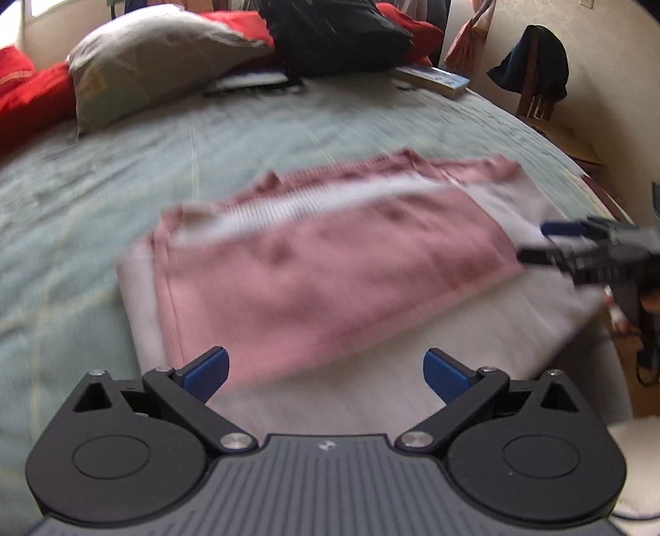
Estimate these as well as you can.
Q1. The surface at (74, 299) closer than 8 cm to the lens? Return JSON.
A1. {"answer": false}

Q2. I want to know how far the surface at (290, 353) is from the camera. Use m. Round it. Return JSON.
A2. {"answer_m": 0.18}

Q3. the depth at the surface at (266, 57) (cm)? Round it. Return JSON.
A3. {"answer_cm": 58}

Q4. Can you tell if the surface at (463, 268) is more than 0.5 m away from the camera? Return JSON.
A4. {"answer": false}

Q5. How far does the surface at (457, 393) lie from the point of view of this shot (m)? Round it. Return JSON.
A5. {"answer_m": 0.10}

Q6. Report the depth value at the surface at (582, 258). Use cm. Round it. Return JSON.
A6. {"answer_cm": 17}

